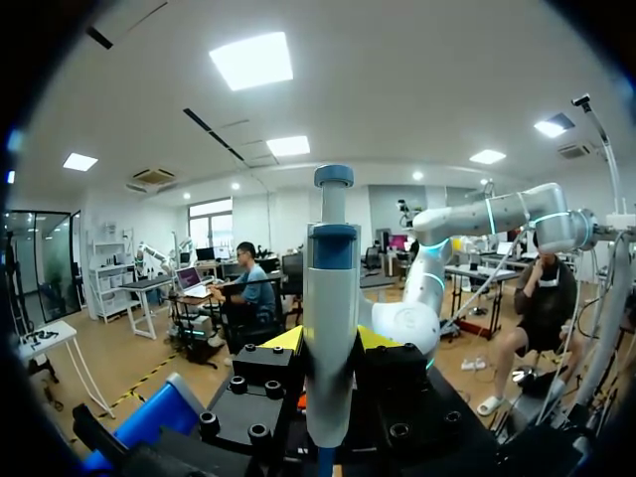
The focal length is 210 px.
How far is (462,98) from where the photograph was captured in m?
1.52

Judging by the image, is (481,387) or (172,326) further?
(172,326)

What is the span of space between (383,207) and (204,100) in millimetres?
4833

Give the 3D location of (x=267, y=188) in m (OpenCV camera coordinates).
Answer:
(-1.512, -1.504, 4.963)

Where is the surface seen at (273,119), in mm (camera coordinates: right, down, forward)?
(-652, -1537, 2116)

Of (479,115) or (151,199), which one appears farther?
(151,199)

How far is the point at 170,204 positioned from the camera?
4679mm

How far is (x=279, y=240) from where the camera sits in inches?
207.44

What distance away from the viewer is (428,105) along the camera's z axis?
1.82 meters

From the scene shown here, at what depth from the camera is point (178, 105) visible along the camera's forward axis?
1318 millimetres

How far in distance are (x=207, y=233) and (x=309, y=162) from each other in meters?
3.77

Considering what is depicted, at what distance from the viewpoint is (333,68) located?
1.32 metres

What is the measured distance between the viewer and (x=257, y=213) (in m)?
5.32

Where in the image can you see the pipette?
[333,299]

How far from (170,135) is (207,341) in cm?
258.2

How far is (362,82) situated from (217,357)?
3182 millimetres

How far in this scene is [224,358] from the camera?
1.85 metres

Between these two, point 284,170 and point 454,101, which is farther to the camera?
point 284,170
